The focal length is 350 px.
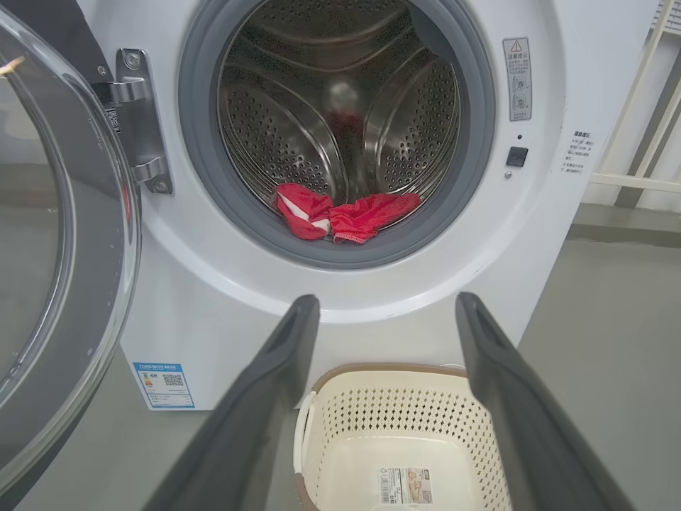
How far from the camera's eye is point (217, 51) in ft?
1.07

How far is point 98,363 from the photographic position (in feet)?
0.81

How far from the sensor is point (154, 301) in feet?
1.53

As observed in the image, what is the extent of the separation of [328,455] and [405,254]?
12.98 inches

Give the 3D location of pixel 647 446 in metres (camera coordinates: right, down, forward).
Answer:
(0.542, 0.343, 0.539)

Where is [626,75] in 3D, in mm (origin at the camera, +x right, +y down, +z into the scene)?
(291, -185, 309)

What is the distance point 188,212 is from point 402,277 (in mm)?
275

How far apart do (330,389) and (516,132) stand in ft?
1.40

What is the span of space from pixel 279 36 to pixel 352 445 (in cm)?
67.2

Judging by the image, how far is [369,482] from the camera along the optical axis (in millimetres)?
517

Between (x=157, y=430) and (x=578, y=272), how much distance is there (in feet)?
3.76

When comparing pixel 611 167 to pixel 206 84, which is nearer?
pixel 206 84

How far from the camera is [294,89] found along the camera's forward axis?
0.63 meters

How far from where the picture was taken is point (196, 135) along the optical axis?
367 mm

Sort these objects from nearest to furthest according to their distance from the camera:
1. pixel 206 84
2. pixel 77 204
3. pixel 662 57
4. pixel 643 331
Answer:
pixel 77 204, pixel 206 84, pixel 643 331, pixel 662 57

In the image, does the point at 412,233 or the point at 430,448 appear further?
the point at 430,448

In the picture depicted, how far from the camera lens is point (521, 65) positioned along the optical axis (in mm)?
323

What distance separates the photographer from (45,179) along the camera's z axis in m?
0.26

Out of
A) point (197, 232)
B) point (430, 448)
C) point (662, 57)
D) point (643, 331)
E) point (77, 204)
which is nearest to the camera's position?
point (77, 204)

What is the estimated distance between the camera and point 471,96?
0.34 metres

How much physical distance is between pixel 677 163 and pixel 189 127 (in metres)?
1.66

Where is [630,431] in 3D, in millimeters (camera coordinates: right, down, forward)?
(530, 326, 564)

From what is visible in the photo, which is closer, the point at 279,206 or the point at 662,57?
the point at 279,206
